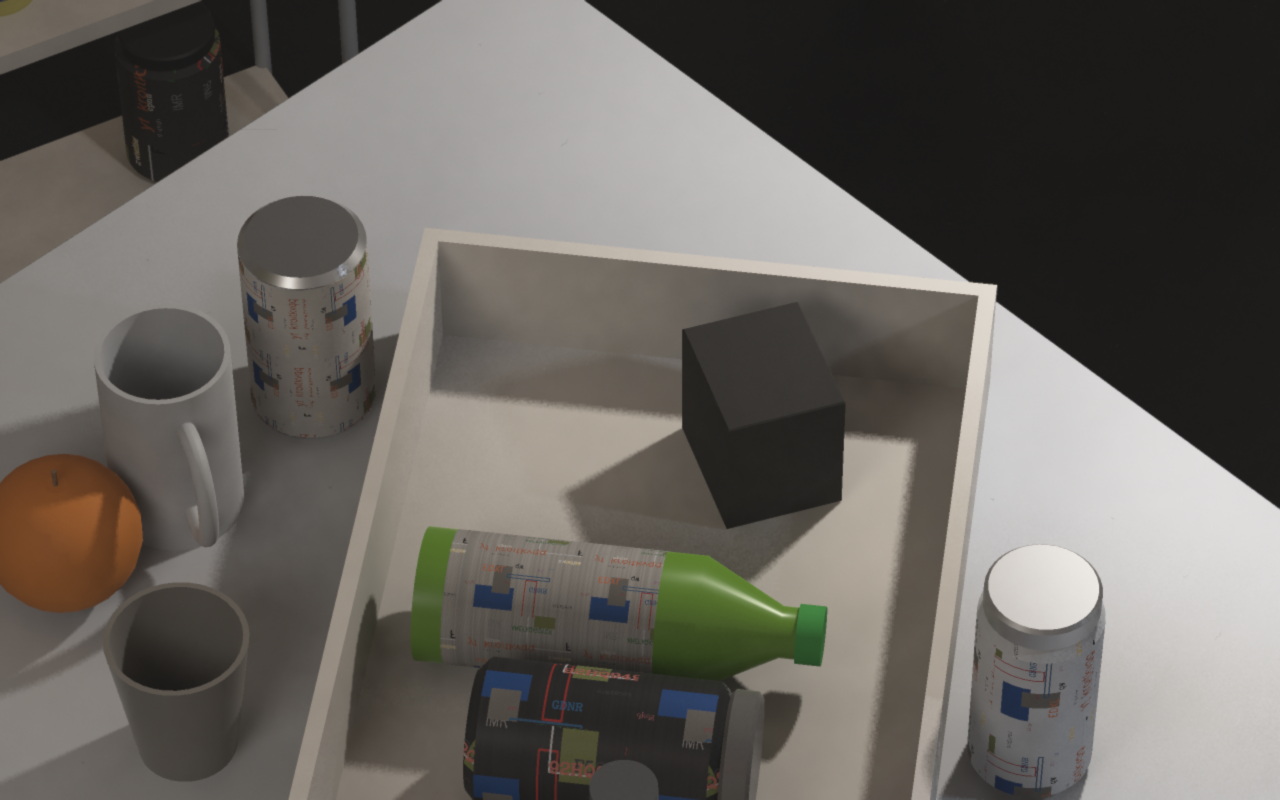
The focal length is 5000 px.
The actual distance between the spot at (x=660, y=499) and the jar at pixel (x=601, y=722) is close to 0.2 m.
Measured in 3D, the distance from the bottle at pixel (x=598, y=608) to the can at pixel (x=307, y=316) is 0.2 m.
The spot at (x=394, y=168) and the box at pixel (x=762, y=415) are 0.3 m apart.
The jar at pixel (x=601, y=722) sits 2.4 m from the camera.
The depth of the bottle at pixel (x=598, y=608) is 2.5 m.
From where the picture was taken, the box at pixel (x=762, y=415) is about 2.5 m away.
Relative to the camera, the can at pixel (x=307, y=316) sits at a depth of 2.5 m.
